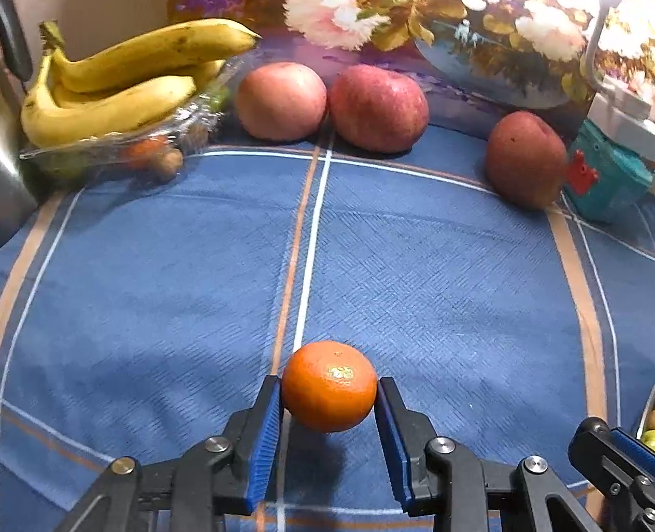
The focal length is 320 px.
distance the point at (417, 225) to the point at (572, 330) (cm): 14
the point at (244, 210) depth from viewpoint (cm): 20
larger camera distance the point at (427, 347) or the point at (417, 225): point at (417, 225)
the point at (573, 412) observed depth (cm): 14
the point at (572, 330) z-depth (cm): 17
the point at (286, 530) distance to camera (cm): 11
camera range to the point at (429, 207) (cm): 21
